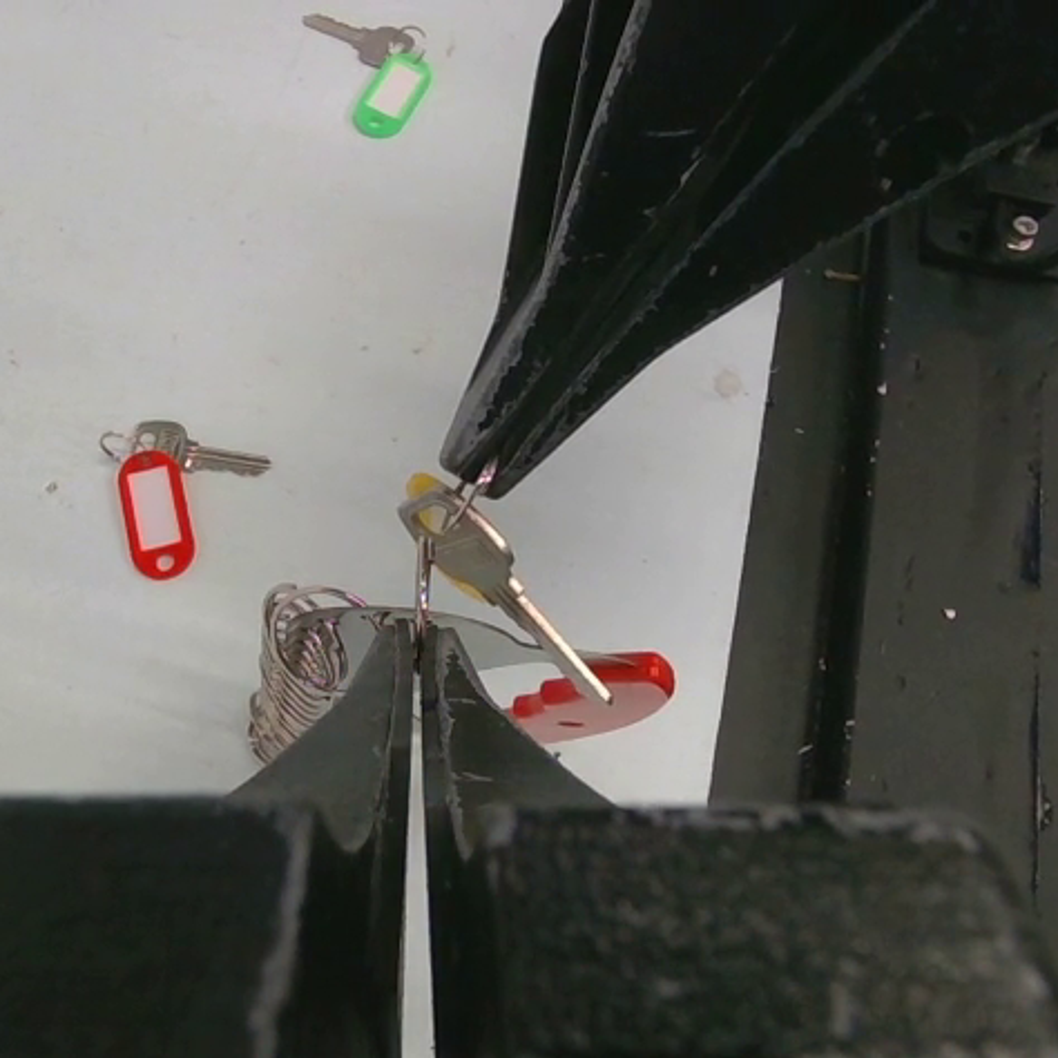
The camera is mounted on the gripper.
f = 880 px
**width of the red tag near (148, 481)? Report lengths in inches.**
Just about 0.8 inches.

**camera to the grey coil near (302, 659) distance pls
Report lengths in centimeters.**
The camera is 17.1 centimeters from the grey coil near (302, 659).

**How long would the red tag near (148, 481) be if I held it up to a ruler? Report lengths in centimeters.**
Roughly 4.7 centimeters.

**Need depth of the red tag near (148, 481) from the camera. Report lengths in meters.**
0.312 meters from the camera.

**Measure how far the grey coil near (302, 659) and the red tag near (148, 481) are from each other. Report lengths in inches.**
Straight line: 6.6 inches.

